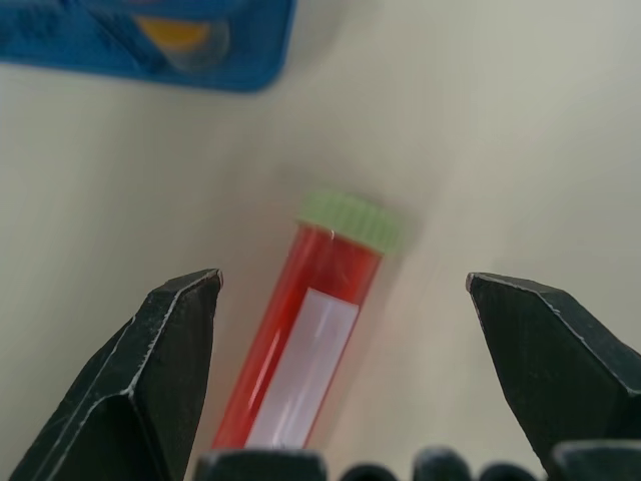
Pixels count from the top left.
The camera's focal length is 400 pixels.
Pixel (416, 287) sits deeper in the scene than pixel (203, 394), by six centimetres.
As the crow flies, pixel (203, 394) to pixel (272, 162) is nine centimetres.
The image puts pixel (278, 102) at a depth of sixteen centimetres.
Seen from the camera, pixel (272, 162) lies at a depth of fifteen centimetres.
